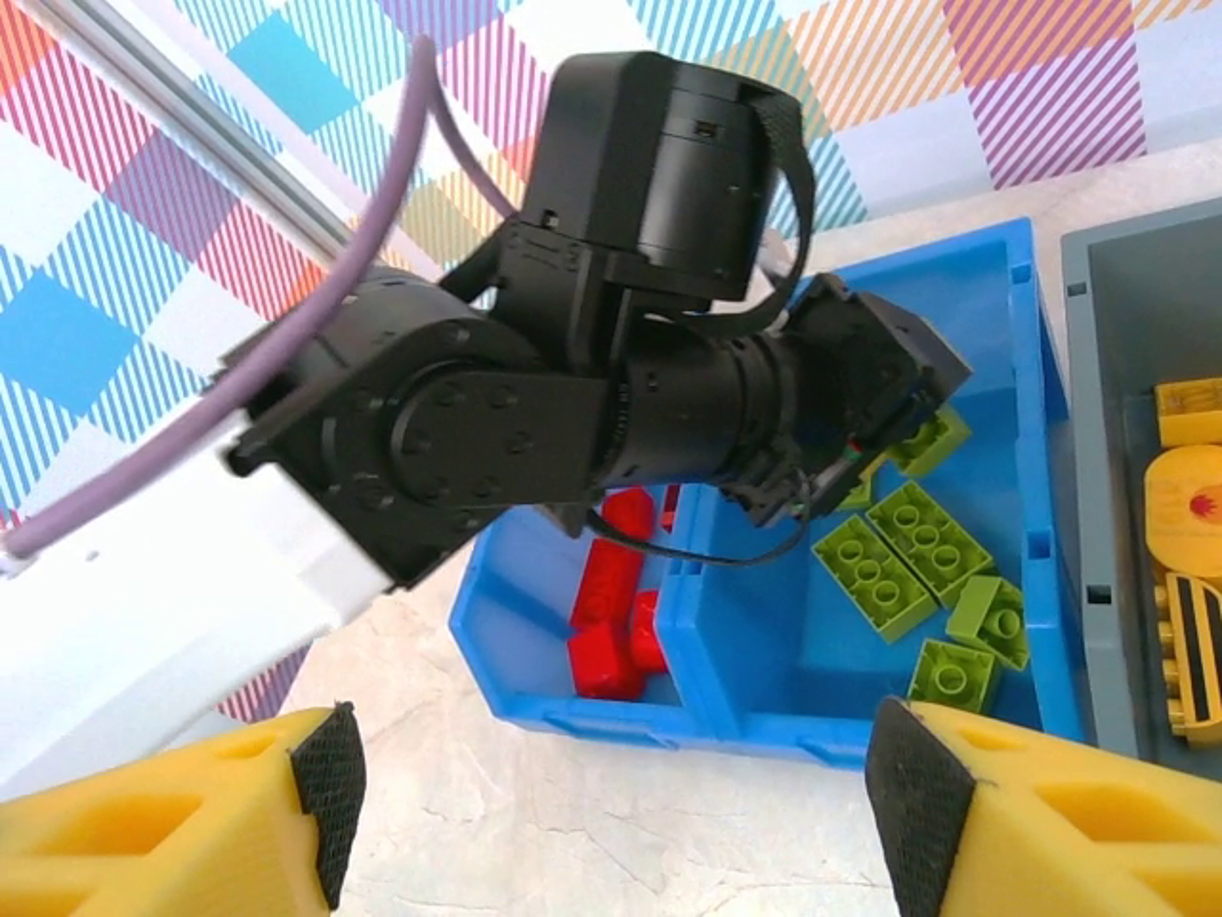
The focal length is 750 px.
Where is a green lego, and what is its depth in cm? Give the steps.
Pixel: (892, 600)
Edge pixels: (837, 530), (913, 625)
Size in pixels = sqrt((913 - 837)^2 + (625 - 530)^2) = 122 px
Real size: about 6.5 cm
Distance = focal length * real size / size in pixels = 750 * 6.5 / 122 = 40.0 cm
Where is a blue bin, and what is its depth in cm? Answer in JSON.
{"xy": [783, 669], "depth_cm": 39.0}
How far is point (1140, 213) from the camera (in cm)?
44.5
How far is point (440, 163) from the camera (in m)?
0.671
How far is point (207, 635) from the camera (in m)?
0.173
